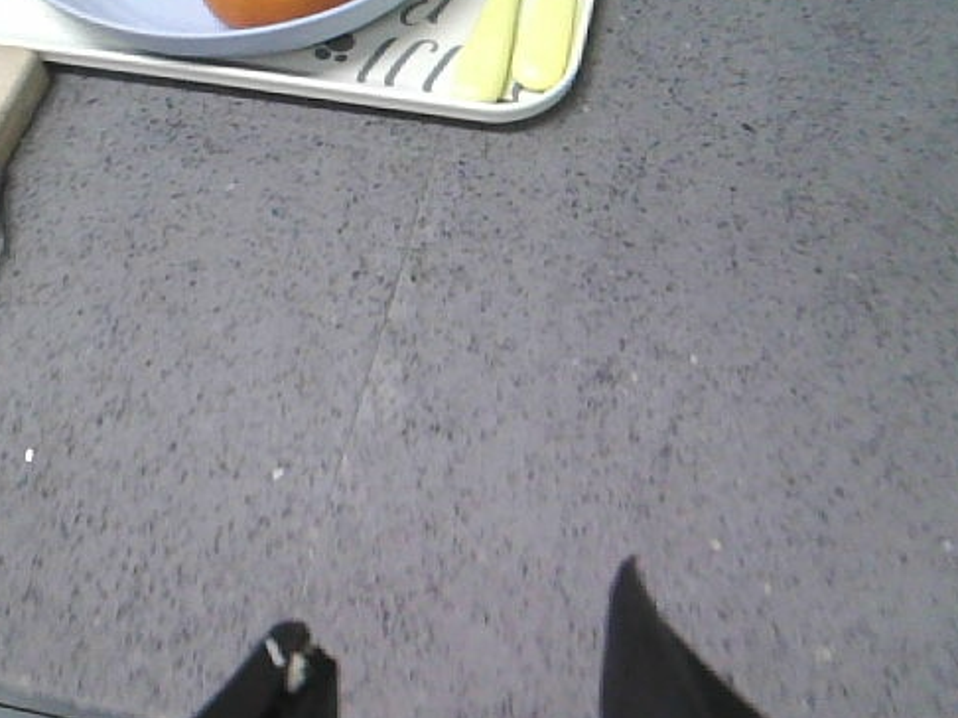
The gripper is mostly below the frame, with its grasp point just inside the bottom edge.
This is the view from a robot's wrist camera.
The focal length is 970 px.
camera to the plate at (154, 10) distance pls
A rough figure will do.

That's 44 cm.

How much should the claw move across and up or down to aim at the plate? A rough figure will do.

Adjust 14 cm to the left and 9 cm up.

